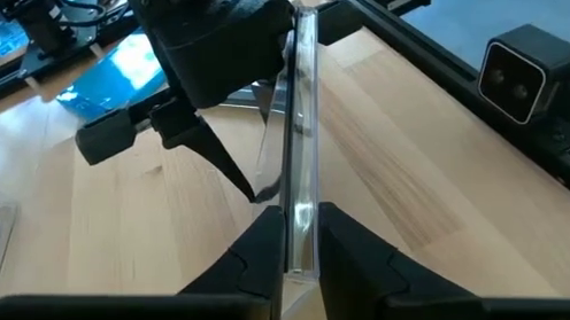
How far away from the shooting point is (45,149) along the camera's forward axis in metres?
0.401

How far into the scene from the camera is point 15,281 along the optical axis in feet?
0.946

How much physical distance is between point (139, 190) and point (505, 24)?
4.946 ft

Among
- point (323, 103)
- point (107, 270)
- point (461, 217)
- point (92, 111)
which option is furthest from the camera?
point (92, 111)

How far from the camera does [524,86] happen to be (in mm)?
220

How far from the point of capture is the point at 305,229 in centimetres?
9.9

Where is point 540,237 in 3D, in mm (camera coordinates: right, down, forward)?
(137, 42, 209)

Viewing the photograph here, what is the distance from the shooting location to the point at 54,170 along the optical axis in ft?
1.217

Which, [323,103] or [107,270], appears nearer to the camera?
[107,270]

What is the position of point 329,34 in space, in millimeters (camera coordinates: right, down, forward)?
(26, -75, 225)

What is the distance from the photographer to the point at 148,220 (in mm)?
292

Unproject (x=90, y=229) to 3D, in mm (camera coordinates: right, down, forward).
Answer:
(-165, 59, 302)

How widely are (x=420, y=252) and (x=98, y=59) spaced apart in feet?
1.599

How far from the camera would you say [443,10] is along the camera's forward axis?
1534 mm

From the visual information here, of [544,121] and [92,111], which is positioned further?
[92,111]

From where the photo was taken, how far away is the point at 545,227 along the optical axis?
21.2 cm

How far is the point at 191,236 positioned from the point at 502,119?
227 millimetres

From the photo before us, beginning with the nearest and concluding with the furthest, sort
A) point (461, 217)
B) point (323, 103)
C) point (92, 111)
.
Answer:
point (461, 217), point (323, 103), point (92, 111)

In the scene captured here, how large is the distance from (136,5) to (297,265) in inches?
6.45

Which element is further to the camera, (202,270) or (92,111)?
(92,111)

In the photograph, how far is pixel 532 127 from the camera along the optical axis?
0.774ft

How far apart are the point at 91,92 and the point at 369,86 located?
12.59 inches

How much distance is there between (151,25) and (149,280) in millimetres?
173
